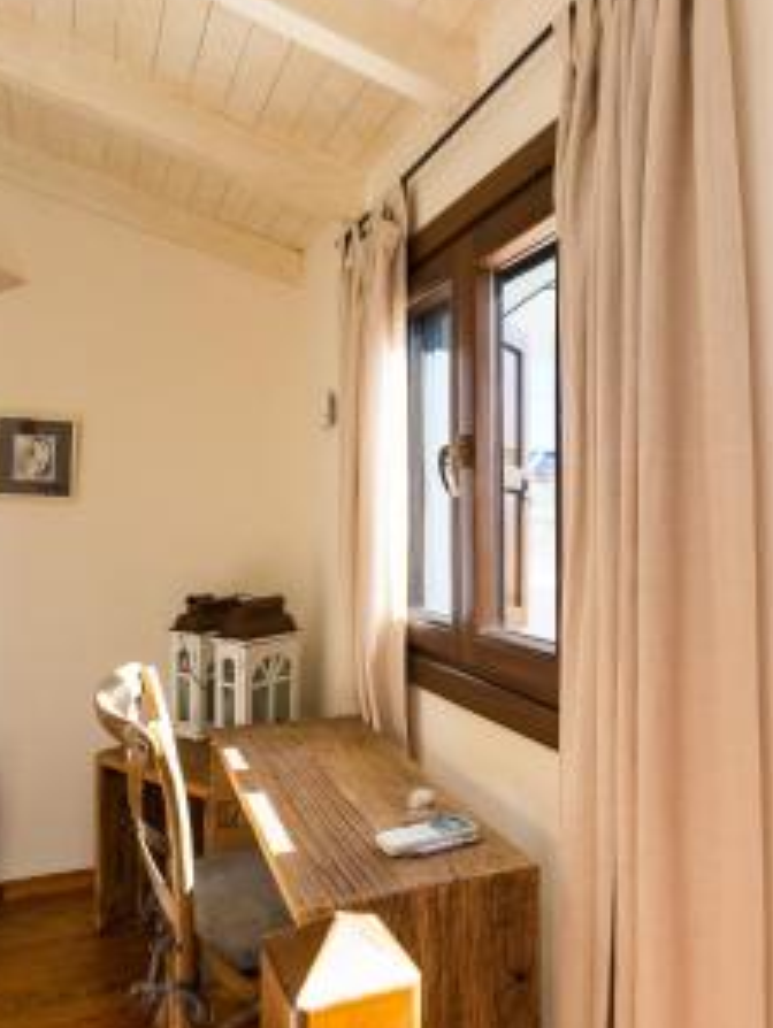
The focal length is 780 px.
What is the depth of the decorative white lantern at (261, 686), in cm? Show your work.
Edges: (257, 637), (257, 724)
Actual size ≈ 27.9 cm
Size in pixels = 724 - 637 = 87 px
Depth = focal length · actual size / size in pixels = 780 · 27.9 / 87 = 250.1 cm
